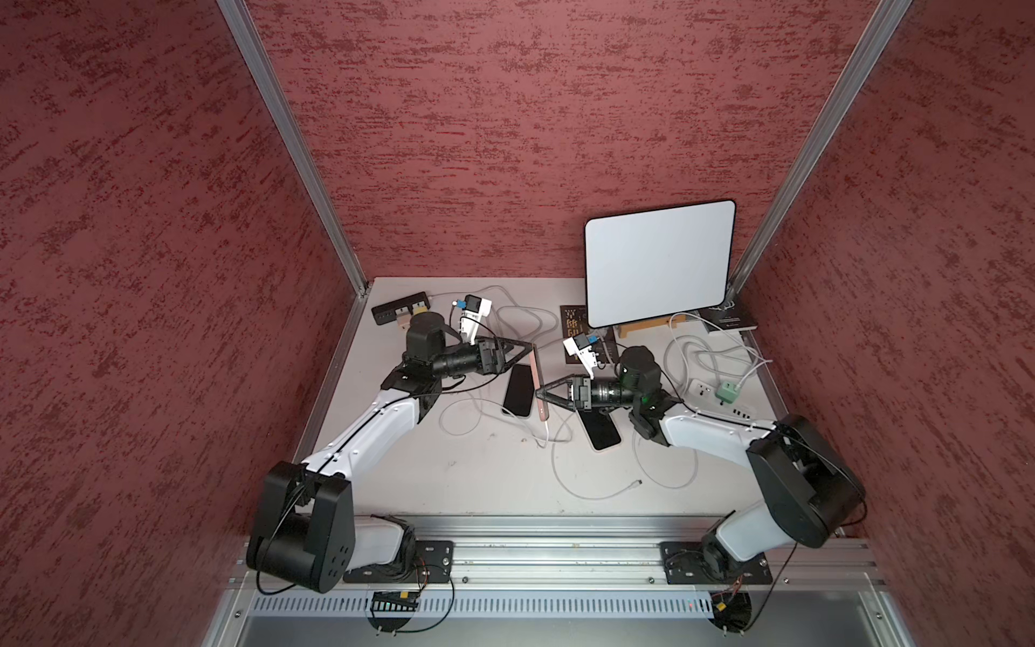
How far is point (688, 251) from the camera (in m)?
1.036
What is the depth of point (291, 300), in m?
0.917
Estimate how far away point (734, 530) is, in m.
0.609
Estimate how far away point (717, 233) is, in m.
1.049
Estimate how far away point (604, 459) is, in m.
0.885
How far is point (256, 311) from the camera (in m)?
0.797
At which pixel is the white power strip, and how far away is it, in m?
(697, 392), 0.966 m
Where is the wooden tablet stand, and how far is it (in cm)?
(623, 330), 108.1 cm
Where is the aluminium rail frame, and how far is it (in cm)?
(823, 592), 77.0 cm
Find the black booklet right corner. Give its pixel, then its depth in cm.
(730, 316), 114.3 cm
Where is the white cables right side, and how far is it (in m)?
(694, 339), 1.112 m
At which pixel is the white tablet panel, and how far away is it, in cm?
(682, 255), 104.3 cm
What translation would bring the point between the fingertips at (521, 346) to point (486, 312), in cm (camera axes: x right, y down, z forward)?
-6.4, -6.8, -4.4
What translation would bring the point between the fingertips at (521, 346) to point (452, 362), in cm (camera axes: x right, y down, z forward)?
-12.0, 2.1, -8.3
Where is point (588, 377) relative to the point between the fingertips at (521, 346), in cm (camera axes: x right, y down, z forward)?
12.5, 5.0, -6.8
